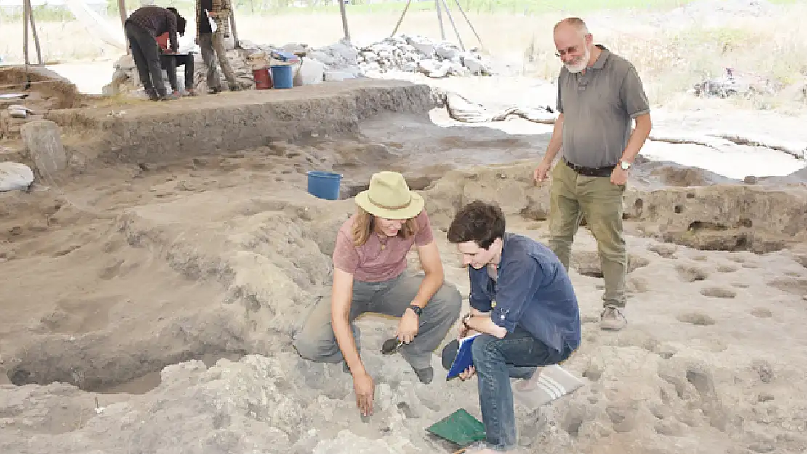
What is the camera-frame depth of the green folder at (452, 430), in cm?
242.4
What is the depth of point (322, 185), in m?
5.473
